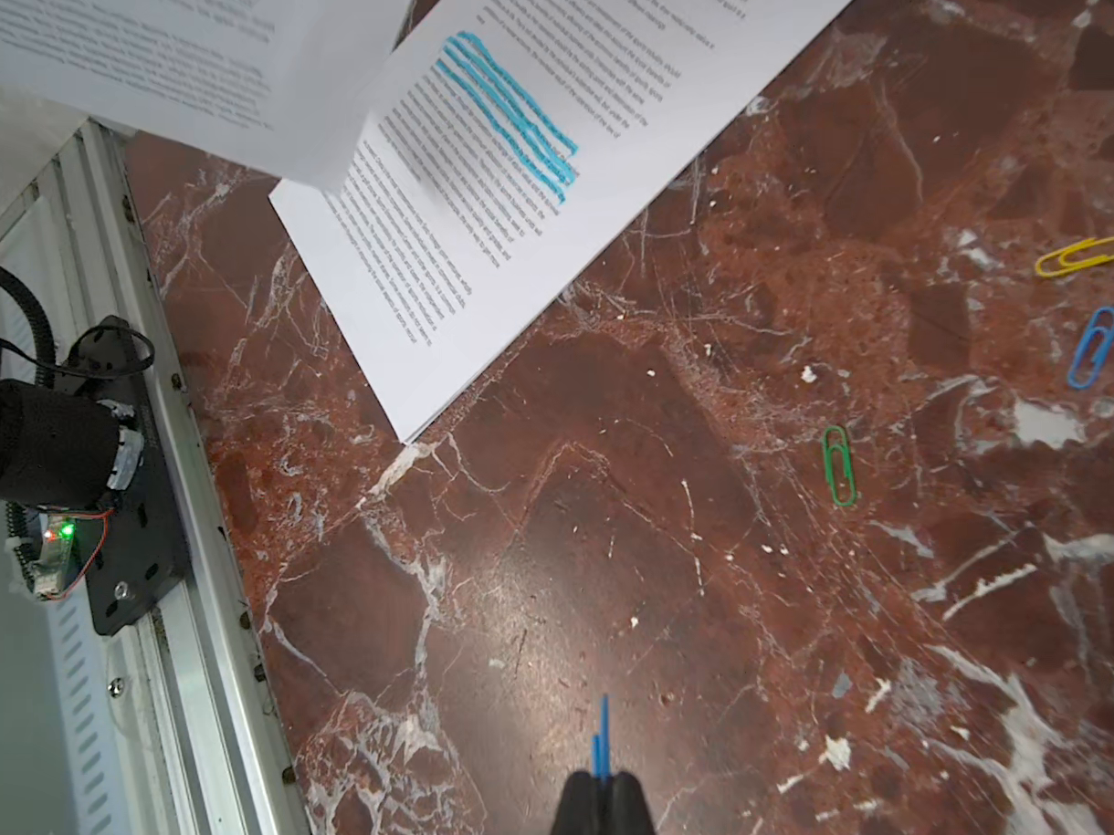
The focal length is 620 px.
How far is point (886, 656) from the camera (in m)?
0.210
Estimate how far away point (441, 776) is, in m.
0.264
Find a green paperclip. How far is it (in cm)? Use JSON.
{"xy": [833, 433], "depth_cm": 23.4}
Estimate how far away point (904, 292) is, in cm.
23.5
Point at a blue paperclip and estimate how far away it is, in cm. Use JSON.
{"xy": [1101, 334], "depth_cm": 20.7}
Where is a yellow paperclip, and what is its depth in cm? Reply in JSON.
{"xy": [1095, 243], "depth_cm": 21.4}
